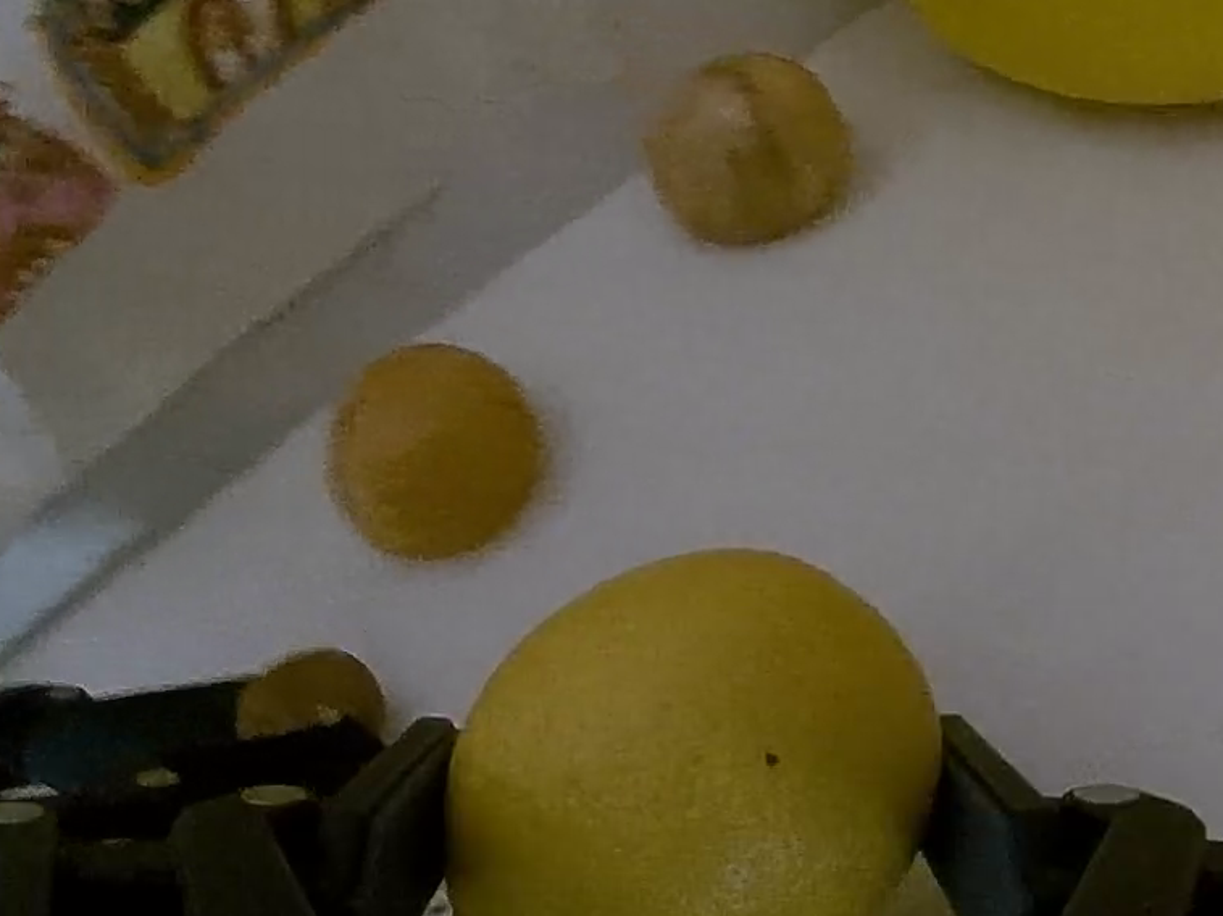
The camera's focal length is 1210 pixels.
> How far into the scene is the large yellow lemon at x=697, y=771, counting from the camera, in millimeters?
113 millimeters.
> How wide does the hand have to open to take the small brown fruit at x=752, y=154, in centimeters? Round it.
5 centimeters.
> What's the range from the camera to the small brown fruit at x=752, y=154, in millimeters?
280 millimeters.
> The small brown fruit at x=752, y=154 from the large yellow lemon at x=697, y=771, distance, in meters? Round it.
0.20 meters.
